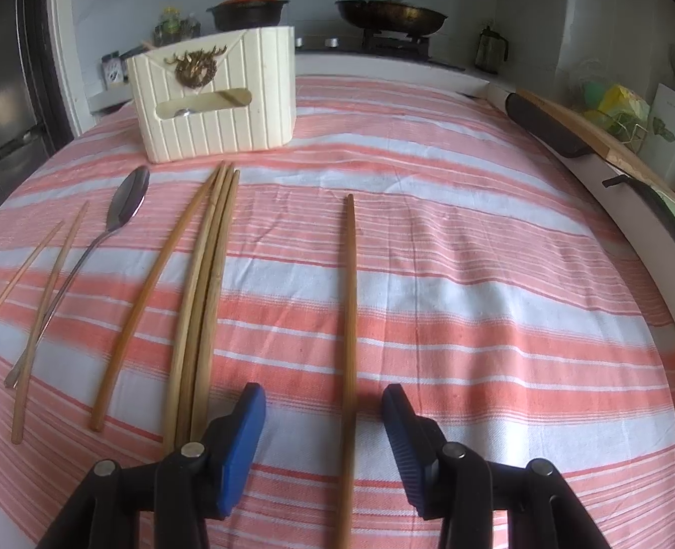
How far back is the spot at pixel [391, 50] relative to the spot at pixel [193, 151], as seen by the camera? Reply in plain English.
40.6 cm more distance.
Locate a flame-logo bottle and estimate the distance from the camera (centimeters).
There isn't a flame-logo bottle in this view.
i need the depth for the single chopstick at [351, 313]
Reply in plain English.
Roughly 14.8 cm from the viewpoint.
